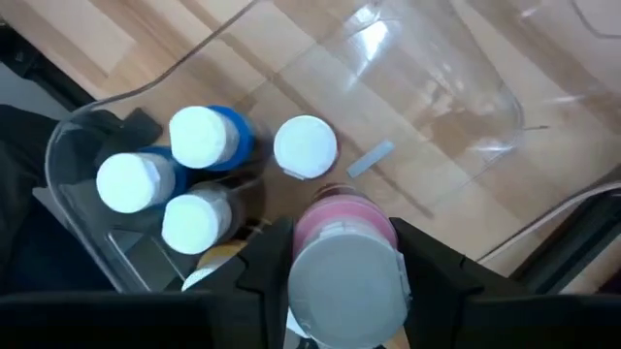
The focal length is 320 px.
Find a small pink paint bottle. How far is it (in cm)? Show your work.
Location: (344, 225)
Edge pixels: (291, 266), (405, 266)
Apparent span = 405 - 291 = 114 px
Physical span: about 2.7 cm
Depth = focal length * physical span / apparent span = 320 * 2.7 / 114 = 7.6 cm
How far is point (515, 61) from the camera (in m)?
0.224
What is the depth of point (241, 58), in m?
0.233
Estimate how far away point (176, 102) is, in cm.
23.8
